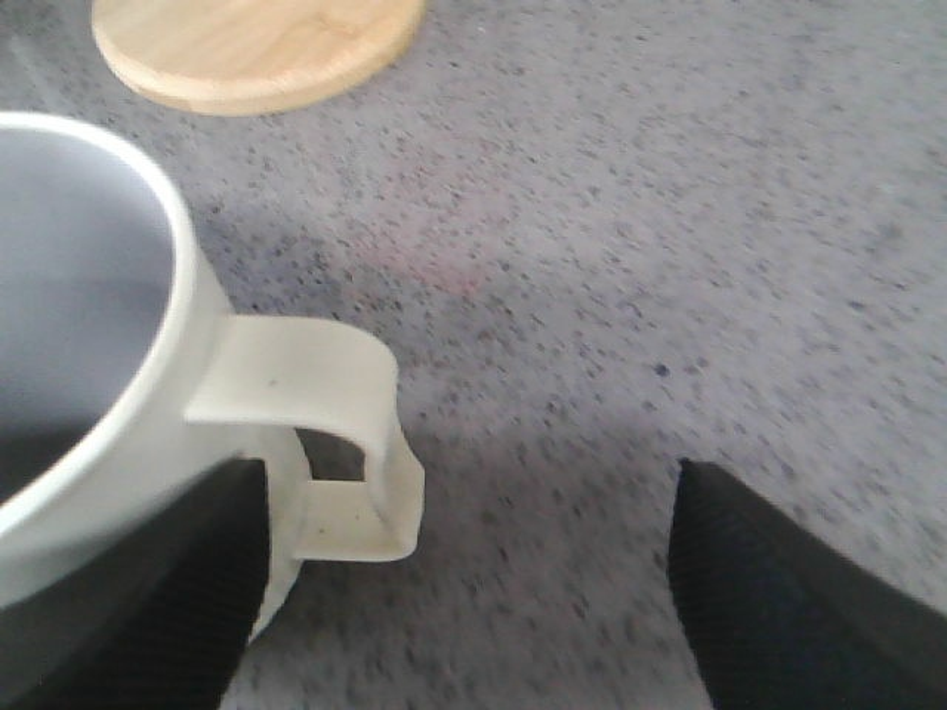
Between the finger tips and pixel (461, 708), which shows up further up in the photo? The finger tips.
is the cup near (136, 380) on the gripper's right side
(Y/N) N.
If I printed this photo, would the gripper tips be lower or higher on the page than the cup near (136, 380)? Lower.
